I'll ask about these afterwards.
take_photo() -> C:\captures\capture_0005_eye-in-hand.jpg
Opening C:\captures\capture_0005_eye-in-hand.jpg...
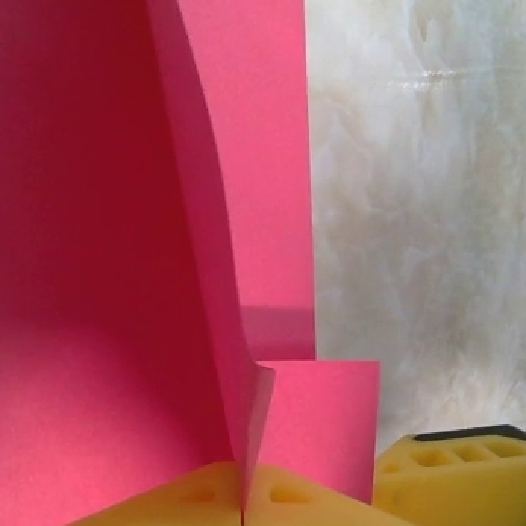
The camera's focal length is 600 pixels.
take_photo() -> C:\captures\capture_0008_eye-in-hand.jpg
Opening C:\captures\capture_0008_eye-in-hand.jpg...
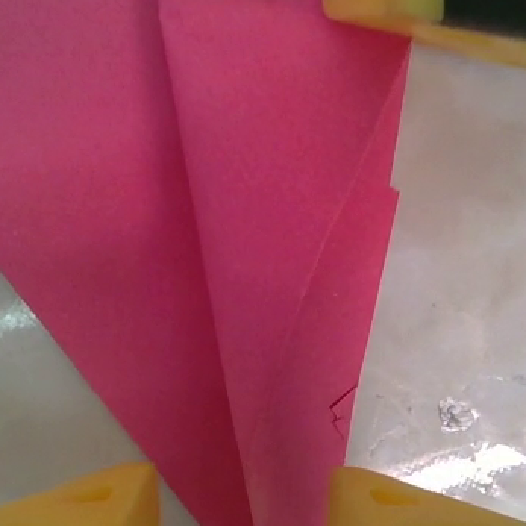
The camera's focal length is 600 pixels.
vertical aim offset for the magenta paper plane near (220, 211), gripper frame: 3.7 centimetres up.
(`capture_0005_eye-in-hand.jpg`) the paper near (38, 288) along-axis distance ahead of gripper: 2.6 centimetres.
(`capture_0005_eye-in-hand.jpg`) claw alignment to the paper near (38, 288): 3.7 centimetres left / 2.3 centimetres up.
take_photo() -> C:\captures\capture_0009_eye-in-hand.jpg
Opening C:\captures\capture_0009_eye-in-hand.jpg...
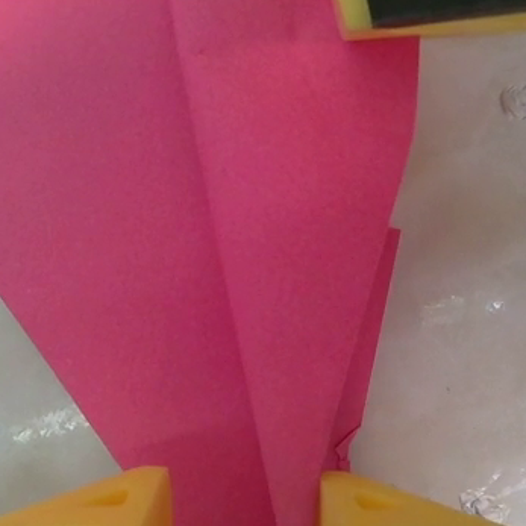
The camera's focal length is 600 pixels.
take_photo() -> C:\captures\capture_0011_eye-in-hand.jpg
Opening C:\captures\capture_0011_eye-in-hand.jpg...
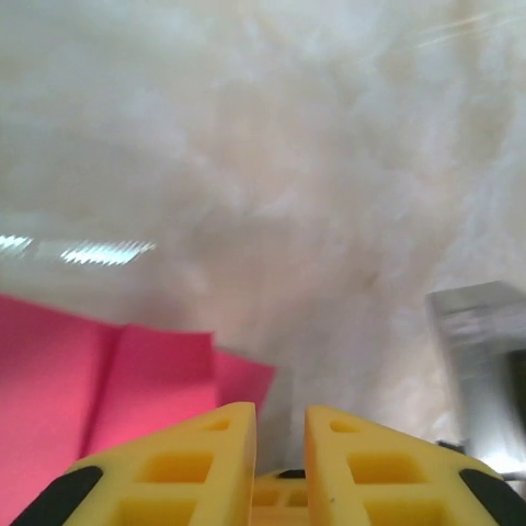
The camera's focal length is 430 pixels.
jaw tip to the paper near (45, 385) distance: 5.9 centimetres.
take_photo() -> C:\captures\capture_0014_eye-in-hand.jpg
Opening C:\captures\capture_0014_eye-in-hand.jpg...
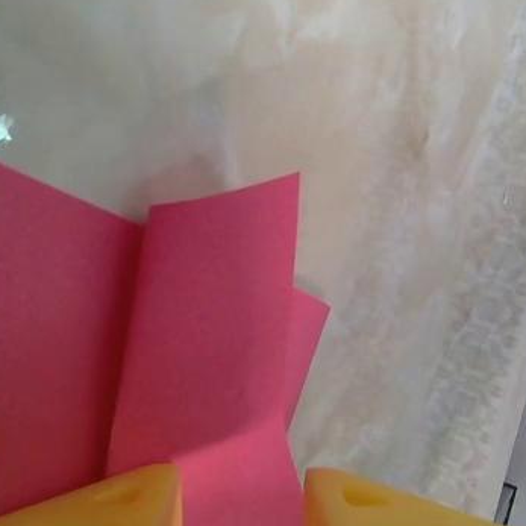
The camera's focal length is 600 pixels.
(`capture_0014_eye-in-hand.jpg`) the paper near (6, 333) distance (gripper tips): 4.6 centimetres.
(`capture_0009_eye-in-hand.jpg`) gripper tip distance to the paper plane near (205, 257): 4.4 centimetres.
